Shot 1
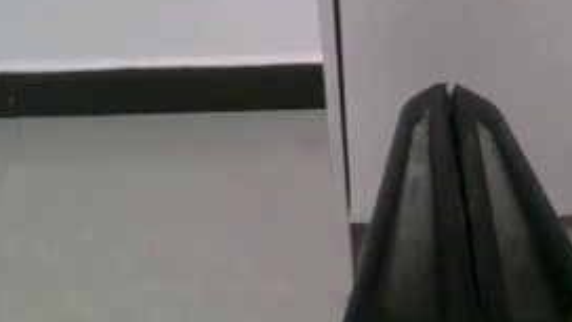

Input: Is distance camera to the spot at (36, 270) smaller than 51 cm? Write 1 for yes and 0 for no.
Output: 0
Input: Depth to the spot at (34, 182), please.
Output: 70.4 cm
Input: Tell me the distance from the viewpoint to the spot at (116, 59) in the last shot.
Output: 69.5 cm
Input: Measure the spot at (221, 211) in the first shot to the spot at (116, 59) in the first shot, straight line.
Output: 18.2 cm
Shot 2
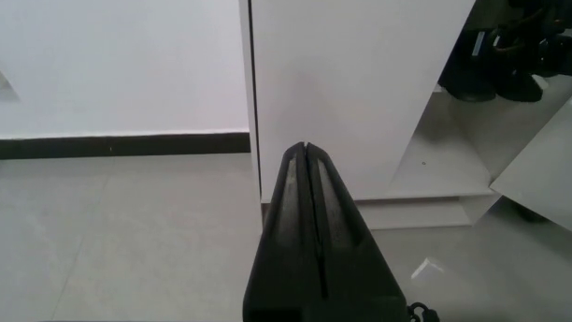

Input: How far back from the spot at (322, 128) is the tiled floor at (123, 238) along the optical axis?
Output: 18.9 cm
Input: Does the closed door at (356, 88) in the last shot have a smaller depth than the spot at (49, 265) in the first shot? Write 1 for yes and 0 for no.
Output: 1
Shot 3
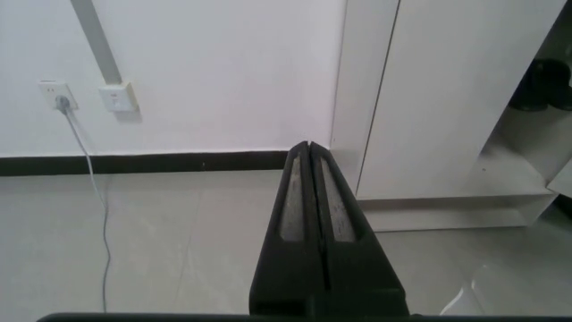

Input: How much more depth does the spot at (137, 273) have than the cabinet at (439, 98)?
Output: 15.5 cm
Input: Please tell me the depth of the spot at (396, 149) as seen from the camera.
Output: 50.1 cm
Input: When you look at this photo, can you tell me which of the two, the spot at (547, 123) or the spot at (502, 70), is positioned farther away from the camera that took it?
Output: the spot at (547, 123)
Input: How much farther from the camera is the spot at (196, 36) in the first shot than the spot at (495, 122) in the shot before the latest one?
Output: 14.2 cm
